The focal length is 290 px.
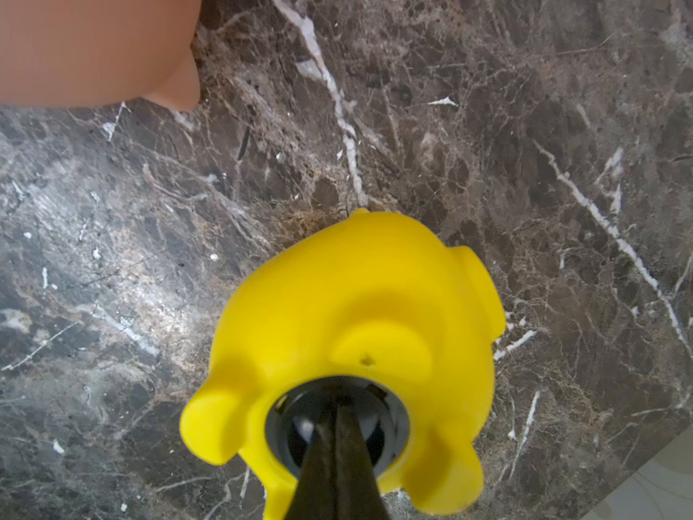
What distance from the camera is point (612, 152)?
207 millimetres

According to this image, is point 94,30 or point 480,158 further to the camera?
point 480,158

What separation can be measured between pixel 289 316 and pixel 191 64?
11.5 centimetres

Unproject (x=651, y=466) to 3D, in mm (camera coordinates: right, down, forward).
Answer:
(360, 228, 360)

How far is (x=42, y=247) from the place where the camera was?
5.44 inches

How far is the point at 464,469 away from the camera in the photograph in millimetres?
87

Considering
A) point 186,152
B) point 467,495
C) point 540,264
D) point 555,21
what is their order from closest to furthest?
1. point 467,495
2. point 186,152
3. point 555,21
4. point 540,264

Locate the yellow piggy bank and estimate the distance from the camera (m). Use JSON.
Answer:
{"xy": [348, 315], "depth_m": 0.081}

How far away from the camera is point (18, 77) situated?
7.0 cm

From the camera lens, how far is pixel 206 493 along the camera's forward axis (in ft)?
0.645

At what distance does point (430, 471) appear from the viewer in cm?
9.1

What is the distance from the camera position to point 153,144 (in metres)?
0.139

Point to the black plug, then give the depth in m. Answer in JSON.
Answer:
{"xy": [304, 427], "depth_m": 0.088}

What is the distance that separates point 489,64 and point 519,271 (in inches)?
5.01

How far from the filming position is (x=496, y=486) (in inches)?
10.49

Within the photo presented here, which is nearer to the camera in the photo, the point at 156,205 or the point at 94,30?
the point at 94,30

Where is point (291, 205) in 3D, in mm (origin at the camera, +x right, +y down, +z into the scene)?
(-32, -29, 163)

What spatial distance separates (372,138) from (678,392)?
0.381 meters

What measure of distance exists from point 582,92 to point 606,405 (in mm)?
253
